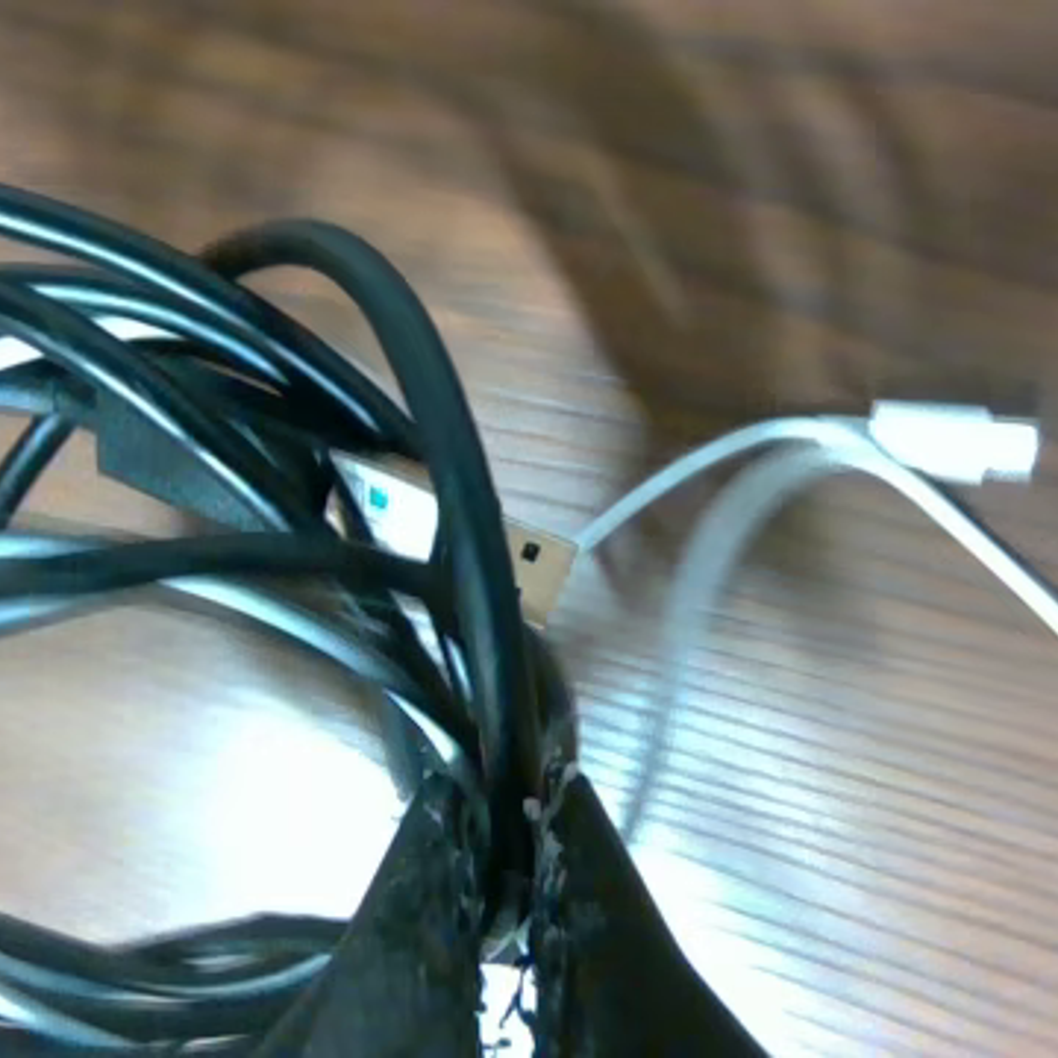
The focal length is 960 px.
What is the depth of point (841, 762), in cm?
16.2
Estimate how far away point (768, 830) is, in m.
0.167
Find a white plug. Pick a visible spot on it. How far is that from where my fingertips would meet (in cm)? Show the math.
Where the fingertips would meet: at (488, 875), depth ~ 9.5 cm
White plug: at (965, 445), depth ~ 15.0 cm
Ahead = object depth - fingertip depth = 15.0 - 9.5 = 5.5 cm
Right of the fingertips ~ 7.5 cm
Down from the fingertips ~ -4.7 cm
Distance = sqrt(ahead**2 + right**2 + down**2) = sqrt(5.5**2 + 7.5**2 + (-4.7)**2) = 10.4 cm
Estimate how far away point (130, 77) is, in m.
0.180
